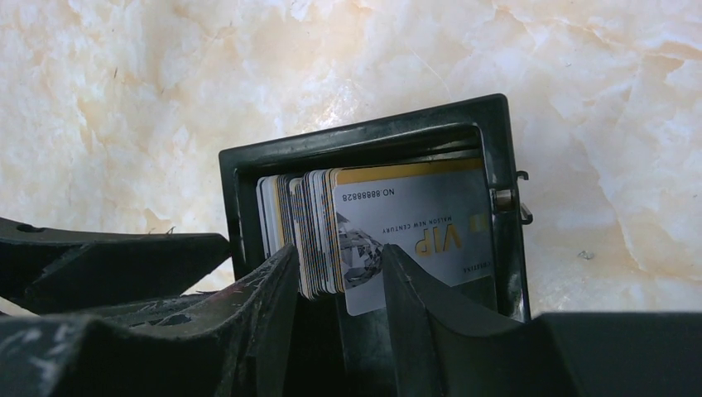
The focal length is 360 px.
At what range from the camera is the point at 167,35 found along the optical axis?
0.268 m

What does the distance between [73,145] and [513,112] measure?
14.26 inches

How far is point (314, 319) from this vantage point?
18.6cm

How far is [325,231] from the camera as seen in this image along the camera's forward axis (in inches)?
5.85

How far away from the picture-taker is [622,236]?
17.0 centimetres

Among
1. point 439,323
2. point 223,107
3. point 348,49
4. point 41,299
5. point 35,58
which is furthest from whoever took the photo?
point 35,58

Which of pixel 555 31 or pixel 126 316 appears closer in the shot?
pixel 126 316

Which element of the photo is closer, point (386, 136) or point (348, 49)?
point (386, 136)

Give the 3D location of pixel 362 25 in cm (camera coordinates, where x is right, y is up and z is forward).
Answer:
(0.6, 10.4, 21.1)

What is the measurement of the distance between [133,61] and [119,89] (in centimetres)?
2.7

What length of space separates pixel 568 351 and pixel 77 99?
1.307 feet

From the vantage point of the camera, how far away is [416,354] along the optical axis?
74 millimetres

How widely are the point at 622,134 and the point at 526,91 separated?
0.048 m

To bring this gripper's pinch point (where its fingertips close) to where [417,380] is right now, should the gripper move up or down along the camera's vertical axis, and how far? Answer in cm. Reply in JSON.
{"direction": "down", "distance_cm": 1.7}

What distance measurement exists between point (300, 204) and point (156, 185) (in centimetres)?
18.9

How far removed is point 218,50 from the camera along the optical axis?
25.1 centimetres

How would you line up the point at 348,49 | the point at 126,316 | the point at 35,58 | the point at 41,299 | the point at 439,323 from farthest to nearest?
the point at 35,58, the point at 348,49, the point at 41,299, the point at 126,316, the point at 439,323

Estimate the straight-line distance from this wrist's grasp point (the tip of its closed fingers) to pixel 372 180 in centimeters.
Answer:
3.2

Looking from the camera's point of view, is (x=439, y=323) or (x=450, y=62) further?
(x=450, y=62)

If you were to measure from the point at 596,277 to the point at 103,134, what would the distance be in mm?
371

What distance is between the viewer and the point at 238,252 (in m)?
0.164

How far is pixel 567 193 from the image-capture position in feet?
0.584

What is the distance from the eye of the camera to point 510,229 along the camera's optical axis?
0.120m

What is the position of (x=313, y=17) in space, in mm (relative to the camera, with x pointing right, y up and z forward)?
(-24, 114, 222)

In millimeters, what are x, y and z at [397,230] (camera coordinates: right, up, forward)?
(20, -13, 153)

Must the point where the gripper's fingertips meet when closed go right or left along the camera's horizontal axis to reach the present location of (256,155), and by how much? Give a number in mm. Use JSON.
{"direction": "left", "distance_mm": 37}

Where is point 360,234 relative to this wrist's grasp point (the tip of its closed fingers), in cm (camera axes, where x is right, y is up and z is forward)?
(0.8, 0.7, 0.0)
